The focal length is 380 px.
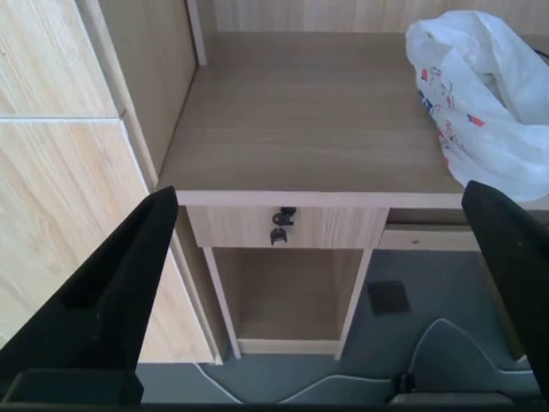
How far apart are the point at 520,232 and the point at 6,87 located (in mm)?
457

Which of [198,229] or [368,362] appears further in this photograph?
[368,362]

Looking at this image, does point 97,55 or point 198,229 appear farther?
point 198,229

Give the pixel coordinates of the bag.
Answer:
[495, 97]

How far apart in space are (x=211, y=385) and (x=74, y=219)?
0.644 m

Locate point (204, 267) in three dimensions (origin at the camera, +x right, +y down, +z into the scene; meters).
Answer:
(-0.132, 0.118, 0.710)

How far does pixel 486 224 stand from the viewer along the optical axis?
4.36 inches

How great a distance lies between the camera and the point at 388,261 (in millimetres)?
1178

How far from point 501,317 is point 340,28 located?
0.927m

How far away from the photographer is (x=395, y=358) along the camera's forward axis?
0.999 m

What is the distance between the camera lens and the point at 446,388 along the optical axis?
3.126ft

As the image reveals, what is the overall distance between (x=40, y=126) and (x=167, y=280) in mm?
327

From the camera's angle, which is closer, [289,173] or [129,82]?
[129,82]

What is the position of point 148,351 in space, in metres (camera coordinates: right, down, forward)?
(-0.297, 0.346, 0.877)

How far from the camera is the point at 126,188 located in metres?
0.481

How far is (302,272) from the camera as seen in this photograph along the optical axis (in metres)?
1.036

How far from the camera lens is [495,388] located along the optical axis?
95.0cm

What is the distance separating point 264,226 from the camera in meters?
0.547
